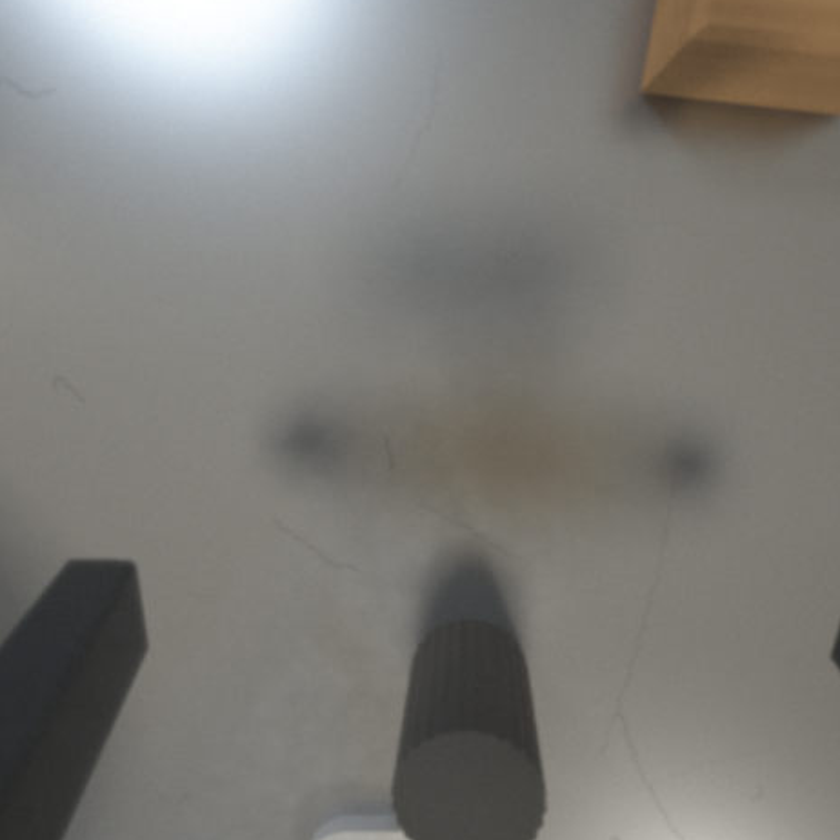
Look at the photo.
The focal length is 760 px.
* **wrist frame vert delta from the gripper's centerline to the block:** Up 52 mm
* **the cap separation from fingertips:** 20 mm
* **remaining stroke from the gripper tips to the surface at column 828, row 71:** 26 mm
* **fingertip-to-surface at column 255, row 726 distance:** 62 mm
